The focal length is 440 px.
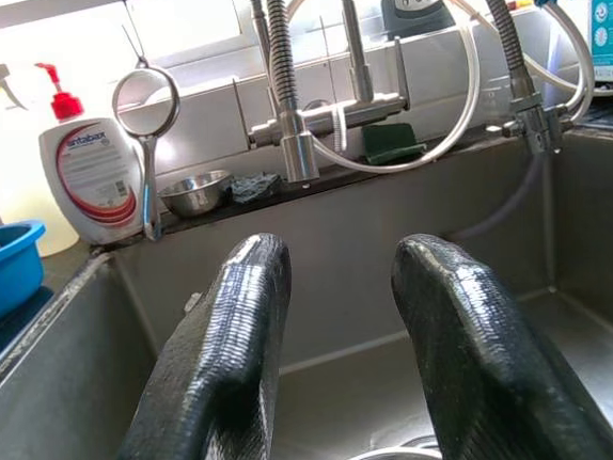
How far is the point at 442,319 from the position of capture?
0.072 m

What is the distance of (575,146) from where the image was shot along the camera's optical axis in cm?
45.1

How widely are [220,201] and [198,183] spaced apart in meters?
0.046

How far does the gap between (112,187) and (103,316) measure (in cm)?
13.6

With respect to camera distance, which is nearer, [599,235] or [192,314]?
[192,314]

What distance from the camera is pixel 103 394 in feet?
1.211

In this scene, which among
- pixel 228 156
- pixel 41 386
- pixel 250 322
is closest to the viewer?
pixel 250 322

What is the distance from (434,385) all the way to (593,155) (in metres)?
0.460

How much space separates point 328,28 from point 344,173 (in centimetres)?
17.4

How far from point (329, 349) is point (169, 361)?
0.505 m

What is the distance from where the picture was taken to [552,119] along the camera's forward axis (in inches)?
14.72

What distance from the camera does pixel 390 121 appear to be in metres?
0.525

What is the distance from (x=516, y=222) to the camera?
52.3cm

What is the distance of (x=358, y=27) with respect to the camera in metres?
0.453

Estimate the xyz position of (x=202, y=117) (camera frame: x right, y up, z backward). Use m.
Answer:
(-0.122, 0.132, -0.496)

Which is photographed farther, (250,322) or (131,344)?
(131,344)

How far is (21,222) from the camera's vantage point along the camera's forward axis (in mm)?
410

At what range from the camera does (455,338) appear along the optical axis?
6.7 cm

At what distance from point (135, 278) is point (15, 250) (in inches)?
6.06

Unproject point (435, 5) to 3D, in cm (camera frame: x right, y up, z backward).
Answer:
(16.3, 28.4, -52.5)

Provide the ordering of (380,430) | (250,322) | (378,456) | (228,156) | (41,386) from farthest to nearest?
(228,156) → (380,430) → (378,456) → (41,386) → (250,322)

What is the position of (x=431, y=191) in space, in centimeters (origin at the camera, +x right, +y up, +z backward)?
(14.8, 4.6, -49.7)
